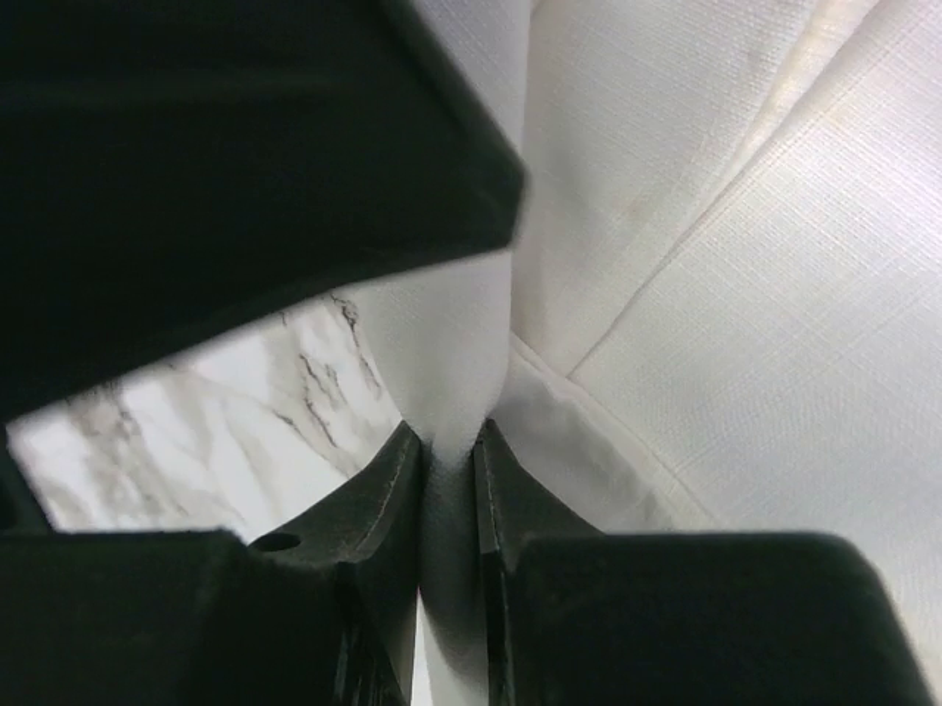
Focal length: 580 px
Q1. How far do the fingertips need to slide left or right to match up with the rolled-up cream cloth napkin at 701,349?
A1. right: 5.7 centimetres

